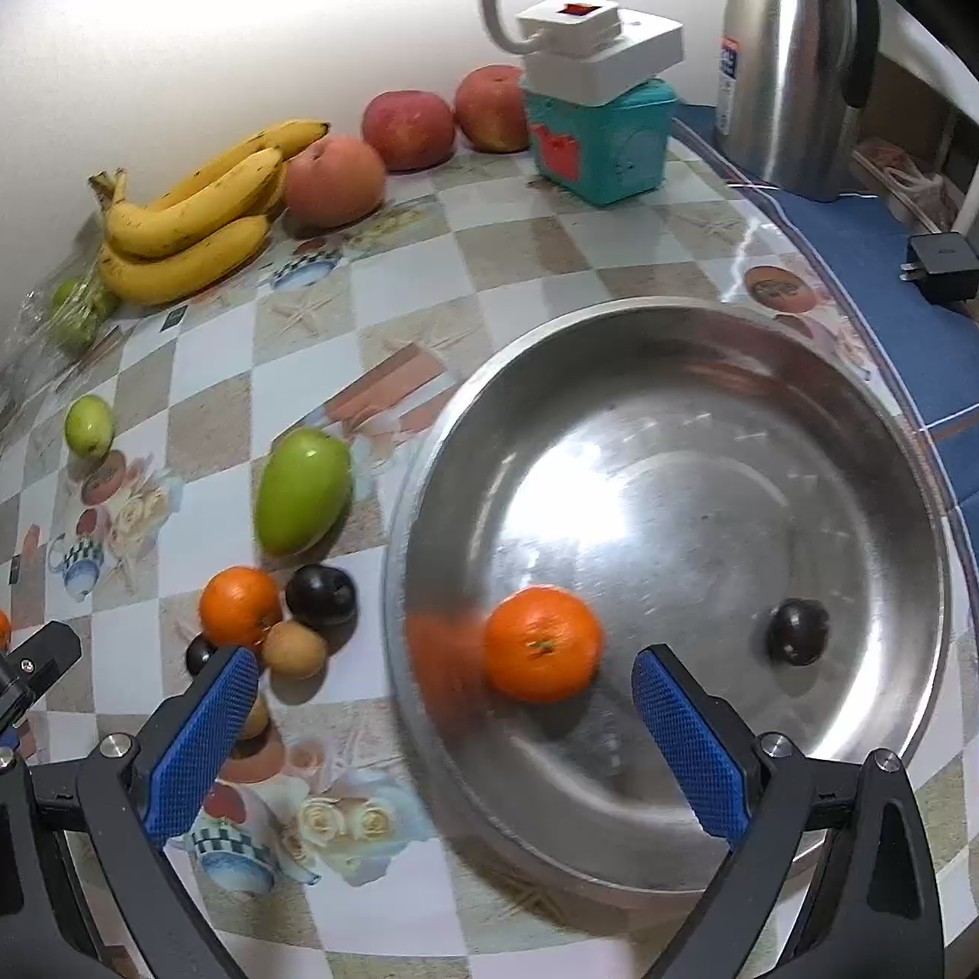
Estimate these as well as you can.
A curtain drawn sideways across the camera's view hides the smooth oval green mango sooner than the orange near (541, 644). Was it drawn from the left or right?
Left
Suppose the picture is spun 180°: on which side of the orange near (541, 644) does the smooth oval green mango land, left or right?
Right
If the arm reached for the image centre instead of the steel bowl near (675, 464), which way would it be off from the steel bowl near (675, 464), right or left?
Left
